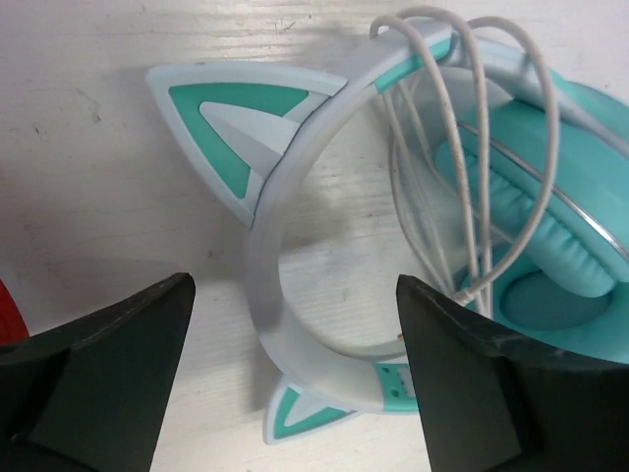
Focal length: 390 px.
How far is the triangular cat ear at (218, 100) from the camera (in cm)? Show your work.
Physical span ≈ 3.8 cm
Edge pixels: (167, 66), (287, 147)
Apparent span = sqrt((287 - 167)^2 + (147 - 66)^2) = 145 px
Depth = focal length * physical span / apparent span = 390 * 3.8 / 145 = 10.2 cm
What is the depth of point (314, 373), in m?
0.171
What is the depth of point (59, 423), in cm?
7.1
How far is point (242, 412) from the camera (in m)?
0.198
